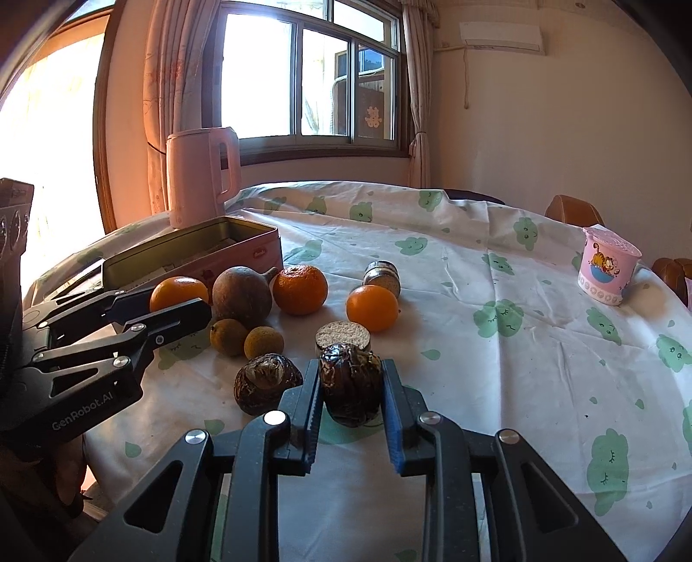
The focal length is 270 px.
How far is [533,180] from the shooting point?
1736 millimetres

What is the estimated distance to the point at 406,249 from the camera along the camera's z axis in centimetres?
35.1

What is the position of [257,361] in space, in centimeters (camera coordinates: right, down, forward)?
(-5.2, 3.6, 14.1)

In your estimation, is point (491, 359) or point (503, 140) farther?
point (503, 140)

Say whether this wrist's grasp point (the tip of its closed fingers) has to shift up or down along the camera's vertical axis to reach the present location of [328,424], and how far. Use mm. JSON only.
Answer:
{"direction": "down", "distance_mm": 31}

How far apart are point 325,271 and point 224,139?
1.309ft

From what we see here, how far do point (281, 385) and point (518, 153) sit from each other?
256.6 cm

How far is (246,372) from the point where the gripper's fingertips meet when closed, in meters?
0.058

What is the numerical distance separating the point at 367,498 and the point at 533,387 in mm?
131

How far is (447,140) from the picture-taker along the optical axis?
2.118 metres

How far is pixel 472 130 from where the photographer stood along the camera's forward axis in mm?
1915

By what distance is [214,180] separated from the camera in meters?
0.474

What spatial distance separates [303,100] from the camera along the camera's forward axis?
1.335 meters

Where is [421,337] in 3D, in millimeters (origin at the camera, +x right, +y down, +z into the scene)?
(54, 30, 193)

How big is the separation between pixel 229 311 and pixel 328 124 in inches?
73.39

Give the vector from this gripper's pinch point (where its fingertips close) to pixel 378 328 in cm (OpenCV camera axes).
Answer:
(2.0, -1.4, 6.3)

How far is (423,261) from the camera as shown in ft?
1.025

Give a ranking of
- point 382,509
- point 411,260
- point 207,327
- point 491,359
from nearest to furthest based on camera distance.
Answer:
1. point 382,509
2. point 491,359
3. point 207,327
4. point 411,260

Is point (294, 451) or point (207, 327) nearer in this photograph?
point (294, 451)

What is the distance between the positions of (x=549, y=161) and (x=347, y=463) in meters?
2.564

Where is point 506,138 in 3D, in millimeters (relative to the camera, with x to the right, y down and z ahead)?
(1400, -1411, 1737)

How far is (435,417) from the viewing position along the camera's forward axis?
0.075 metres

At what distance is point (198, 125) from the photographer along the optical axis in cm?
88.9

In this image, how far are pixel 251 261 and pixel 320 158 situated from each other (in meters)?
1.524

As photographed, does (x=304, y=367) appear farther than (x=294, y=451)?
Yes

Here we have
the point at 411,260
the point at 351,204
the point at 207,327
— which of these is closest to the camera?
the point at 207,327

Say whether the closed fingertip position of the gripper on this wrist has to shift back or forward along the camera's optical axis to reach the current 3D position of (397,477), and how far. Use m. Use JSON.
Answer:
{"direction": "back", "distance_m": 0.026}
